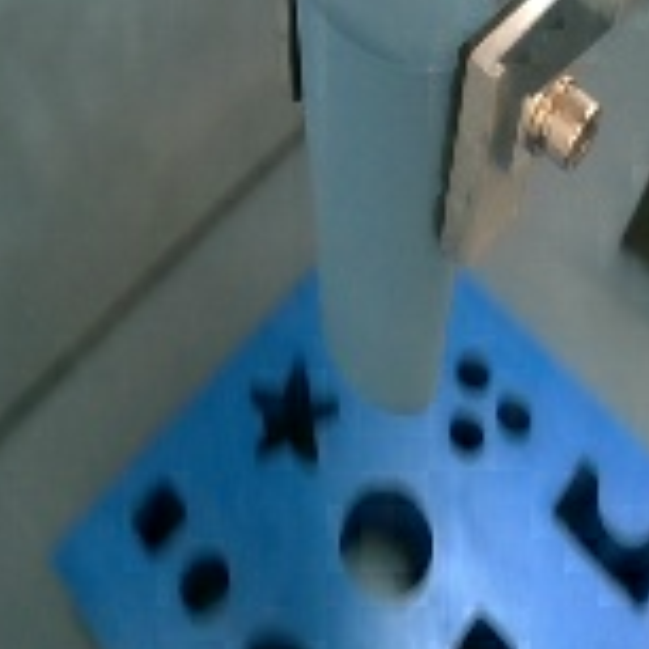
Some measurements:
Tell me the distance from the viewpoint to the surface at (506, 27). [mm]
104 millimeters
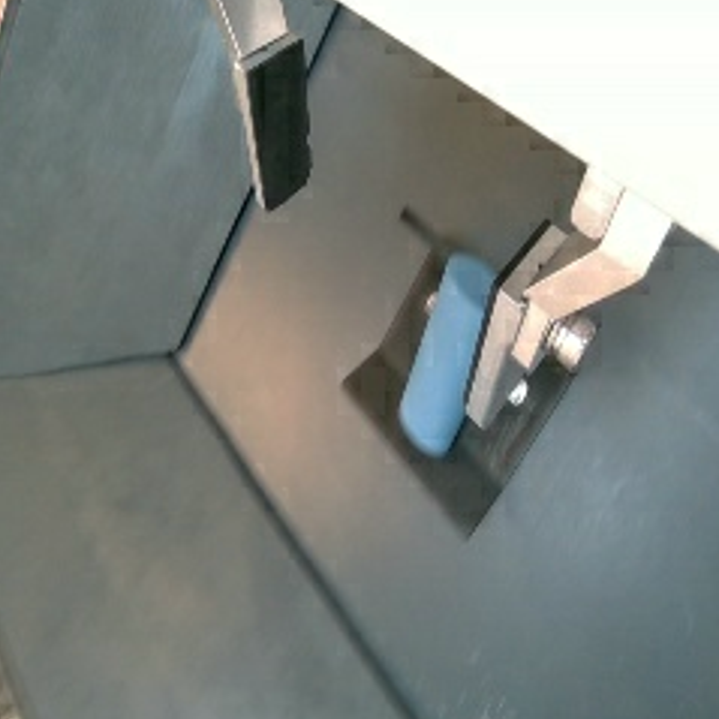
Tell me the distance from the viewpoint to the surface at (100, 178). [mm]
402 millimeters
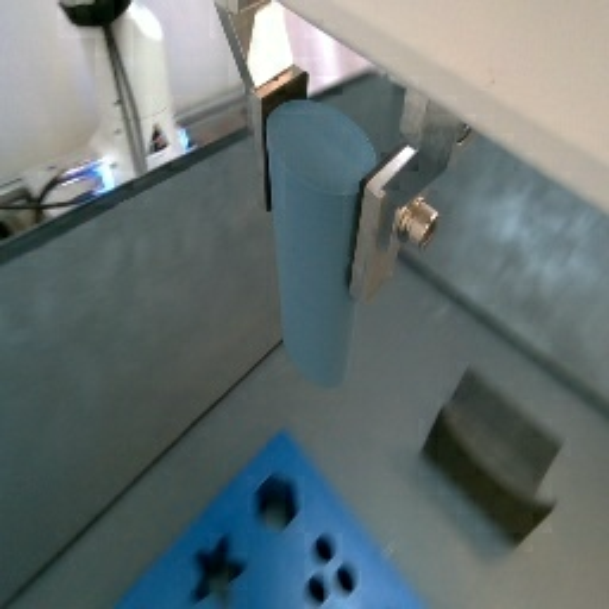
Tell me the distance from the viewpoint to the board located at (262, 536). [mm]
340 millimeters
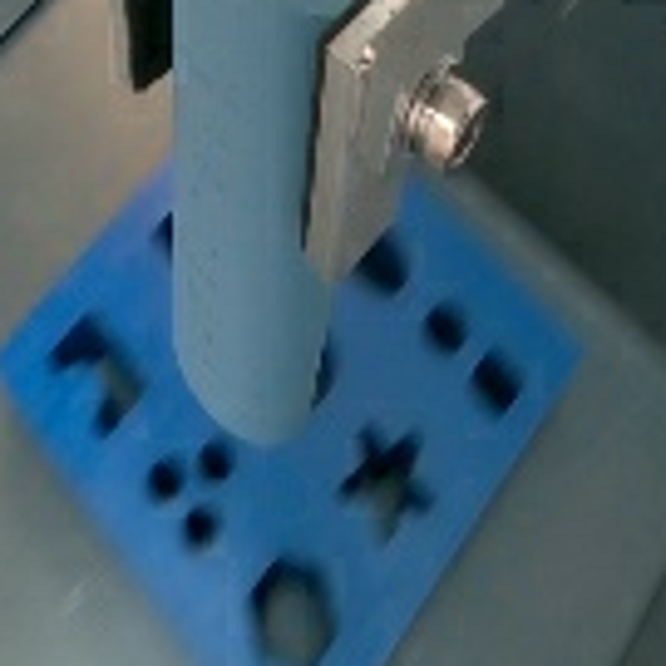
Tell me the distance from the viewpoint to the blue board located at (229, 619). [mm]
373 millimeters
